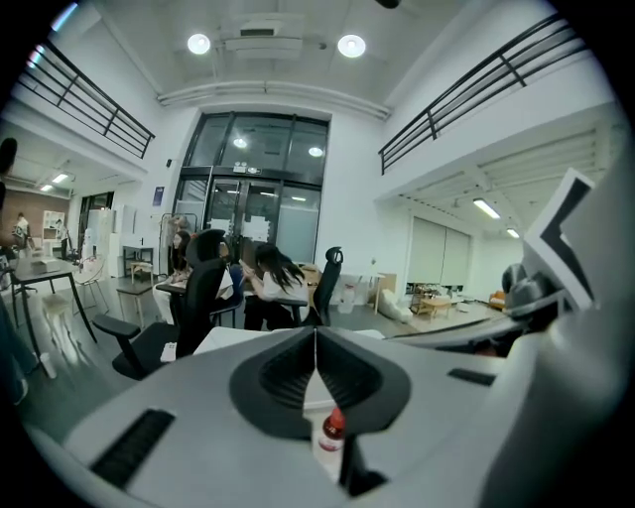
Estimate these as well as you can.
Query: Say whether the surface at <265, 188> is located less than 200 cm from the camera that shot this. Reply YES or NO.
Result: NO
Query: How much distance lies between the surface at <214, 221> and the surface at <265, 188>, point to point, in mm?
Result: approx. 1323 mm
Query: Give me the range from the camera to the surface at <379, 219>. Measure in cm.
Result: approx. 323.0 cm
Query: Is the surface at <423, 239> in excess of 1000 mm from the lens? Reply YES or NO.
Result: YES
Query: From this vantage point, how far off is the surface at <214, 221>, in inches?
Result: approx. 112.3 in
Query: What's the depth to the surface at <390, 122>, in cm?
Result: approx. 275.7 cm
